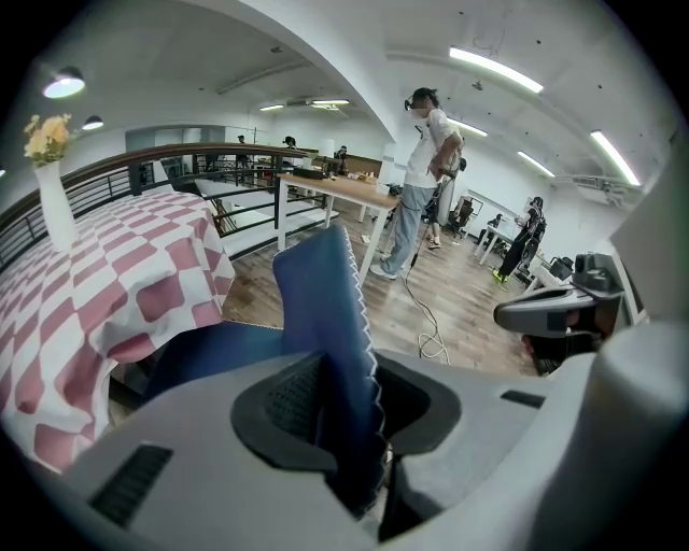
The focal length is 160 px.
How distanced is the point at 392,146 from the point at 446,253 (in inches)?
154.43

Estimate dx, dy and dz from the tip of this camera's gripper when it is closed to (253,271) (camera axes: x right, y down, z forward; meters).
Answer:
(-0.770, -0.061, 1.173)

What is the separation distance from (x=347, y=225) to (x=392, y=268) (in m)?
1.394

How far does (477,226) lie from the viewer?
435.5 centimetres

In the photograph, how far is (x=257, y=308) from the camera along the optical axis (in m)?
1.010

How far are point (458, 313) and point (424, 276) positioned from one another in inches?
23.84

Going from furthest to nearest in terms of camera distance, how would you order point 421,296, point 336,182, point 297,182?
1. point 421,296
2. point 336,182
3. point 297,182

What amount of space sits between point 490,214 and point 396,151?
144.21 inches

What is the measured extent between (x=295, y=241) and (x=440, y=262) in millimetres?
2169

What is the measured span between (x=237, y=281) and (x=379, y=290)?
1207 mm

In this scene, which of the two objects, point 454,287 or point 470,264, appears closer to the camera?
point 454,287

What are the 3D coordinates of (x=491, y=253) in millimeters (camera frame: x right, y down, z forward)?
(4689, -606, 4063)

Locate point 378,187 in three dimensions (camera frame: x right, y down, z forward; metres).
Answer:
(0.314, -0.752, 1.325)

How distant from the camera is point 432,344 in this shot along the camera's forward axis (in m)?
1.052

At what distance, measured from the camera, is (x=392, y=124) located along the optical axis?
3.369m

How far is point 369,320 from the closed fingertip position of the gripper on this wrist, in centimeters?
109.0

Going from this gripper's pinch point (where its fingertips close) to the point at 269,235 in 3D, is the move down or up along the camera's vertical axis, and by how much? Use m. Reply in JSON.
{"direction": "up", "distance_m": 0.470}

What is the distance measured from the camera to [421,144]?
1.049 metres

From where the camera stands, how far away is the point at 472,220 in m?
4.169

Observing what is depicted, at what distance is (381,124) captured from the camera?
308.6 cm

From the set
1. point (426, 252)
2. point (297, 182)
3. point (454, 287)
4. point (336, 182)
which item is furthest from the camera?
point (426, 252)

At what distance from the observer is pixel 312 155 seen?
1.213 metres

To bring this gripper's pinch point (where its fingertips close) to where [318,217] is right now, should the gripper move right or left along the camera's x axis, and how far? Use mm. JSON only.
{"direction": "left", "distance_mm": 398}

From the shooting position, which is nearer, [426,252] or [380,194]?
[380,194]

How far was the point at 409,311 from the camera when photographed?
4.276ft

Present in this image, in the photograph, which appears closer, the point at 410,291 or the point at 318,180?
the point at 318,180

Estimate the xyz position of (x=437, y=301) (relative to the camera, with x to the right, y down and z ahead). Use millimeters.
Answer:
(957, 297, 1495)
